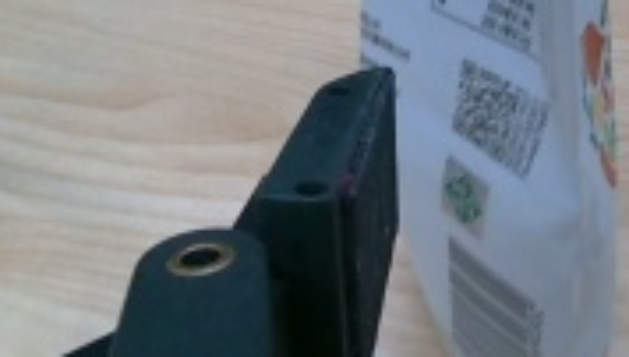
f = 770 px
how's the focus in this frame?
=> Soft and blurry overall.
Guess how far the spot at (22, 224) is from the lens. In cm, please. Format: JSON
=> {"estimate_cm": 24.0}
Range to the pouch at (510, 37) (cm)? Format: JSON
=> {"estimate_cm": 10.8}
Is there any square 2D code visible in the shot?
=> Yes, there's a QR-style code printed on the white package.
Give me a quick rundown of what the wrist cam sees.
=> A dark gripper part with a brass-coloured ring around a hole comes up from the bottom of the frame. To its right is a white package with printed text, codes and a small green mark. Both are in front of a light wood-grain surface.
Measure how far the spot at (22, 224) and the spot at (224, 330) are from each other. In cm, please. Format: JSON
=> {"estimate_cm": 19.0}
